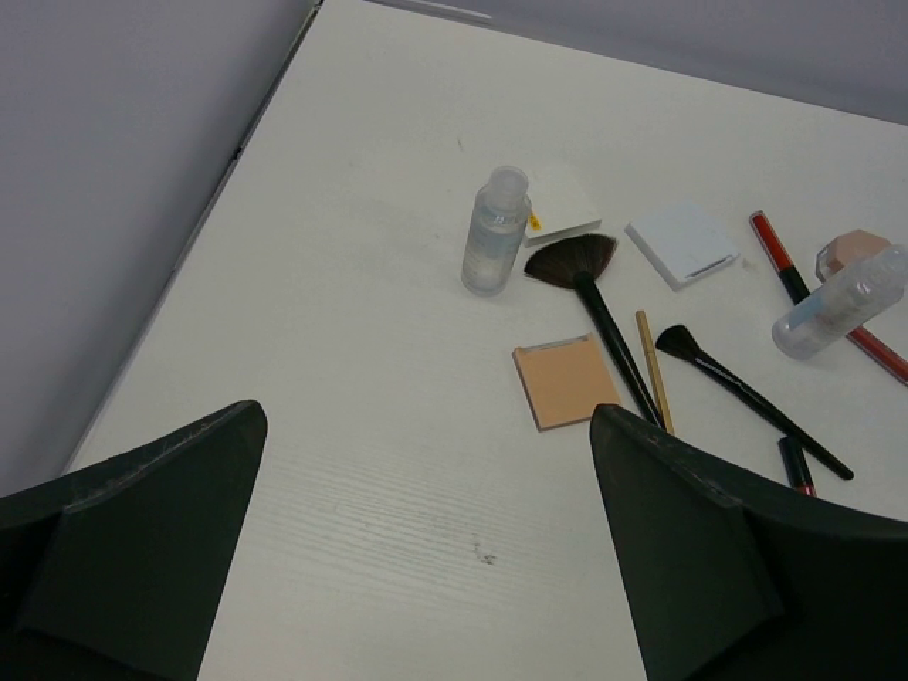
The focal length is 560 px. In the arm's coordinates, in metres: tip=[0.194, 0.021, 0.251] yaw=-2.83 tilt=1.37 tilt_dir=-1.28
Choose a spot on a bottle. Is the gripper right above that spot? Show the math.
Bottle: pixel (868, 284)
Going straight down, the gripper lands at: (405, 547)
Error right in the picture ≈ 0.311 m
Error up in the picture ≈ 0.164 m
Picture right, in the arm's axes = (cos(yaw), sin(yaw)) = (cos(-2.83), sin(-2.83)) = (-0.952, -0.307)
Picture up, in the arm's axes = (-sin(yaw), cos(yaw)) = (0.307, -0.952)
Move = error right × picture right + error up × picture up = 0.311 × (-0.952, -0.307) + 0.164 × (0.307, -0.952) = (-0.246, -0.252) m
New position = tip + move = (0.194, 0.021) + (-0.246, -0.252) = (-0.052, -0.231) m
Distance to move = √((-0.246)² + (-0.252)²) = 0.352 m
Lined up (within 0.02 m)? 0.352 ≥ 0.02, so no
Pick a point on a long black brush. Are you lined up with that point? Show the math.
Long black brush: pixel (572, 263)
Going straight down, the gripper lands at: (405, 547)
Error right in the picture ≈ 0.132 m
Error up in the picture ≈ 0.232 m
Picture right, in the arm's axes = (cos(yaw), sin(yaw)) = (cos(-2.83), sin(-2.83)) = (-0.952, -0.307)
Picture up, in the arm's axes = (-sin(yaw), cos(yaw)) = (0.307, -0.952)
Move = error right × picture right + error up × picture up = 0.132 × (-0.952, -0.307) + 0.232 × (0.307, -0.952) = (-0.054, -0.261) m
New position = tip + move = (0.194, 0.021) + (-0.054, -0.261) = (0.140, -0.240) m
Distance to move = √((-0.054)² + (-0.261)²) = 0.267 m
Lined up (within 0.02 m)? 0.267 ≥ 0.02, so no
